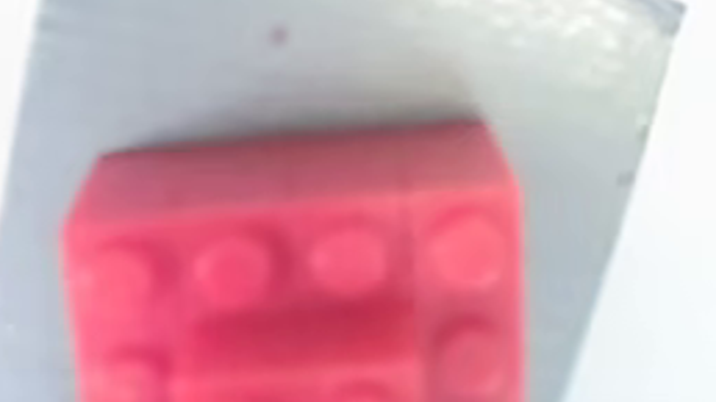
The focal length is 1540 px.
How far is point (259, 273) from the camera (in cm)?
10.4
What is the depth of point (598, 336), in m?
0.12
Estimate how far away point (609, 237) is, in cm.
12.1
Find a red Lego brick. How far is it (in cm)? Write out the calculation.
Location: (295, 309)
Opposite edges: (81, 385), (521, 352)
Apparent size = sqrt((521 - 81)**2 + (385 - 352)**2) = 441 px
Real size ~ 3.2 cm
Distance = focal length * real size / apparent size = 1540 * 3.2 / 441 = 11.2 cm
